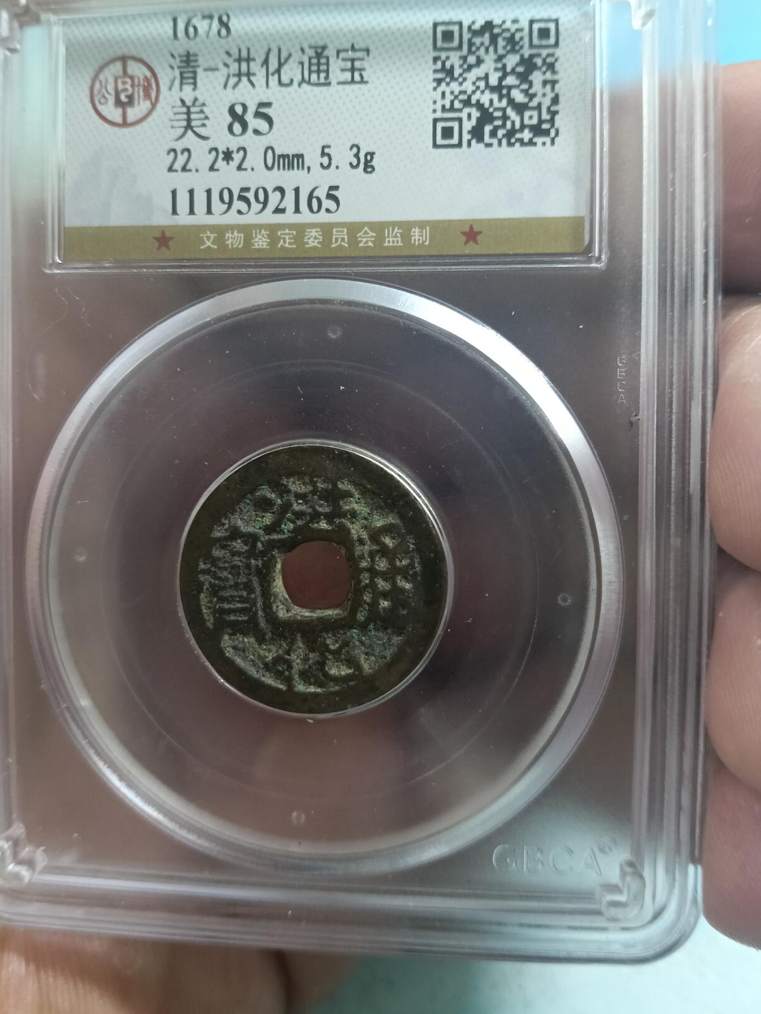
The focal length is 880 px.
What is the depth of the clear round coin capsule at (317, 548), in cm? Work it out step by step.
Opposite edges: (24, 574), (621, 574)
True size ≈ 5.0 cm
Size in pixels = 621 - 24 = 597 px
Distance from the camera = focal length * true size / size in pixels = 880 * 5.0 / 597 = 7.4 cm
